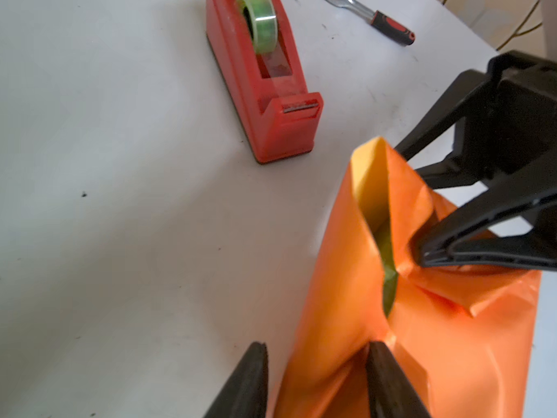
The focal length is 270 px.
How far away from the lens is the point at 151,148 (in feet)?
0.82

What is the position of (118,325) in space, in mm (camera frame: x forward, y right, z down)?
(205, -106, 74)

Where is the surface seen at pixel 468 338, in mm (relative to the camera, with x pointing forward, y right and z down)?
(108, 83, 53)

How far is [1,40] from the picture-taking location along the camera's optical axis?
0.26m

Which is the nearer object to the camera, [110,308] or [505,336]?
[505,336]

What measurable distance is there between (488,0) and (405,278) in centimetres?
60.4

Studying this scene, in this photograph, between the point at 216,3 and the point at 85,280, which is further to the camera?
the point at 216,3

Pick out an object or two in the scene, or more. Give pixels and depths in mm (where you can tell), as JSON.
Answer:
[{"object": "red tape dispenser", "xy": [264, 64], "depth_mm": 238}, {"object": "gift box", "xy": [389, 280]}]

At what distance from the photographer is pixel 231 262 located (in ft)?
0.76

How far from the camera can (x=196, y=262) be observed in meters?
0.23

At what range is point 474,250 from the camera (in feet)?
0.37

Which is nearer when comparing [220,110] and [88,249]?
[88,249]

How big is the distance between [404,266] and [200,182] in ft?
0.61

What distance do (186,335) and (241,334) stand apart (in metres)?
0.04

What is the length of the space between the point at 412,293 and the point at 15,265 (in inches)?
9.73

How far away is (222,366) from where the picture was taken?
0.21m

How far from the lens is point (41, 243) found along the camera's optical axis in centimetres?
21.4

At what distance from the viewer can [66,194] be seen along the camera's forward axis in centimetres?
22.7
